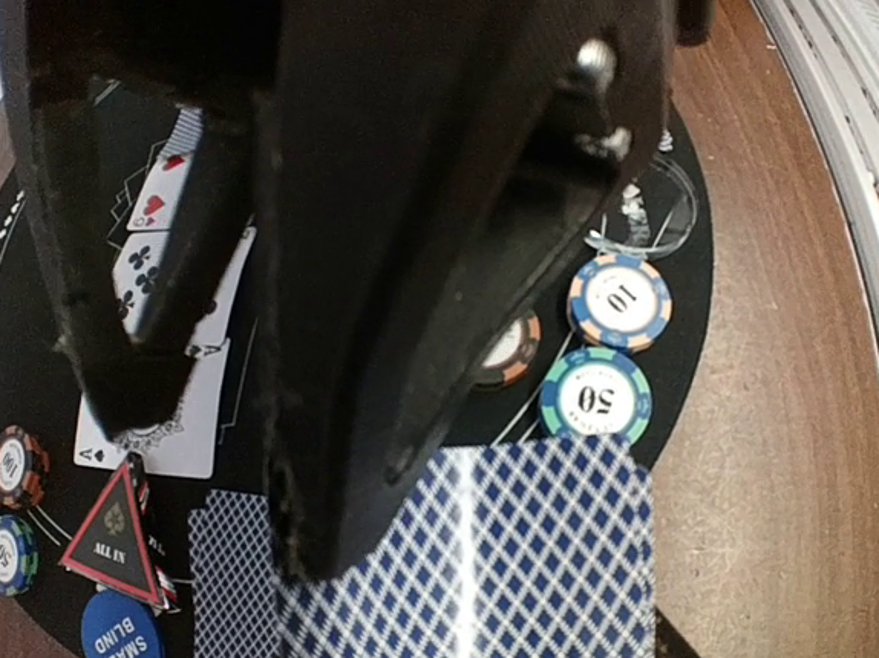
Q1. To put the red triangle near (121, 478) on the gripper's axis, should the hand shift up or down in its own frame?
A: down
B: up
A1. A

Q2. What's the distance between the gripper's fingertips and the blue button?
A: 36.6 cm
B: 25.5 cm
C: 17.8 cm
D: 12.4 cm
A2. C

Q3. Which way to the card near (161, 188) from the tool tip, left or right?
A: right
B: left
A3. B

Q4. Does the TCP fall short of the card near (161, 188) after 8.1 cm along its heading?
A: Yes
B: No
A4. A

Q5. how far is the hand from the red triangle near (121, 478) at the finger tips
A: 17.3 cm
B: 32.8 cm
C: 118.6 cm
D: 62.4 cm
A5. A

